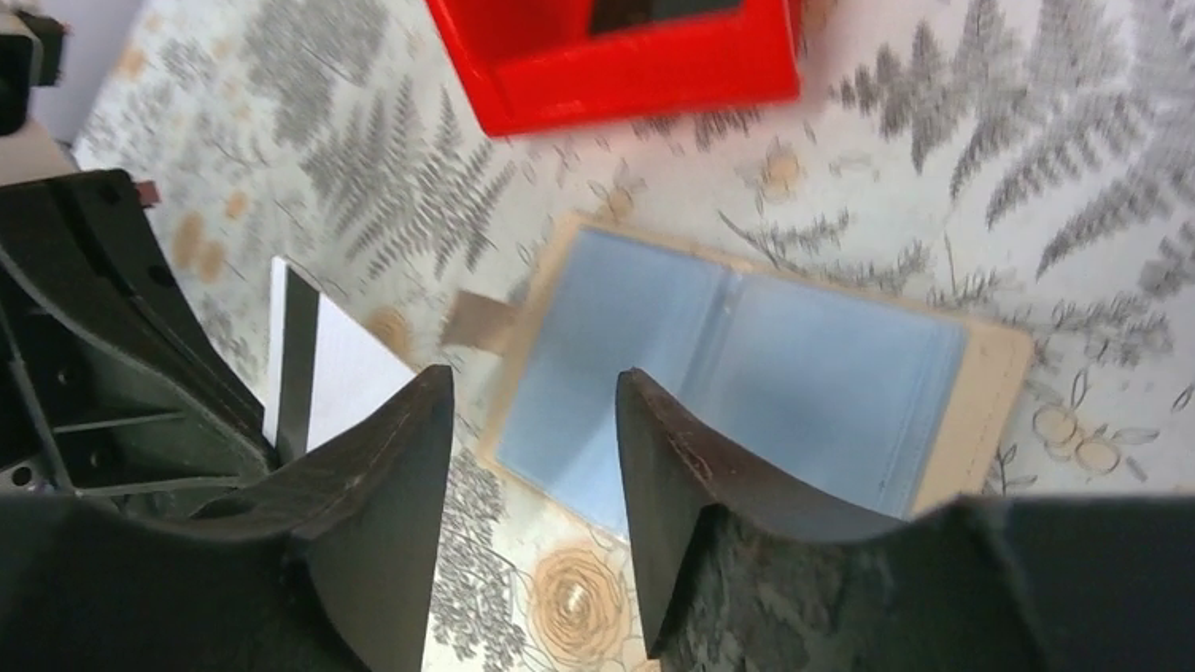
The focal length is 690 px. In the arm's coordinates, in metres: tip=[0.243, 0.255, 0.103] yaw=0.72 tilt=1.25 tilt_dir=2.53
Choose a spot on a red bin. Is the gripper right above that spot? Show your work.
Red bin: at (547, 75)
Where the gripper would land: (708, 424)
Gap right in the picture: about -0.030 m
Gap up in the picture: about 0.119 m
Picture right, in the arm's axes = (cos(yaw), sin(yaw)) = (cos(0.72), sin(0.72)) = (0.752, 0.659)
Picture up, in the arm's axes = (-sin(yaw), cos(yaw)) = (-0.659, 0.752)
Move = gap right * picture right + gap up * picture up = -0.030 * (0.752, 0.659) + 0.119 * (-0.659, 0.752) = (-0.101, 0.070) m
Goal = tip + move = (0.243, 0.255) + (-0.101, 0.070) = (0.142, 0.325) m
Distance to move = sqrt((-0.101)^2 + 0.070^2) = 0.123 m
Lined up (within 0.02 m)? 0.123 >= 0.02, so no
